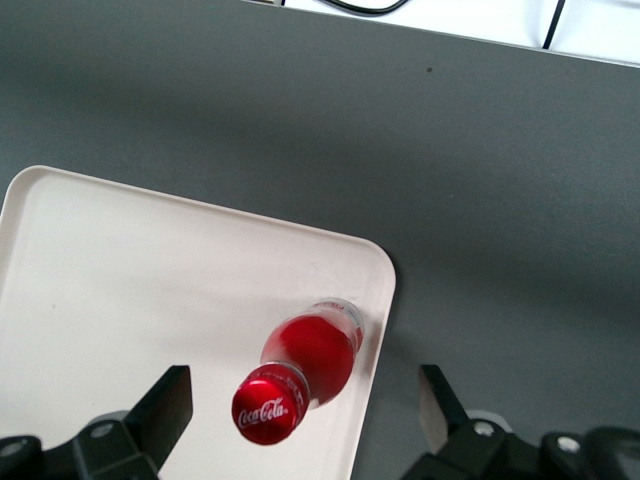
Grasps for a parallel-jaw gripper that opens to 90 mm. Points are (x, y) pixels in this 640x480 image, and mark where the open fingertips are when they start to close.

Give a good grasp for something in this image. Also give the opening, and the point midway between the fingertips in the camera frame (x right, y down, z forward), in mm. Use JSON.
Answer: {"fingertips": [[241, 351], [326, 421]], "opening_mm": 51, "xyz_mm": [-19, 68, 180]}

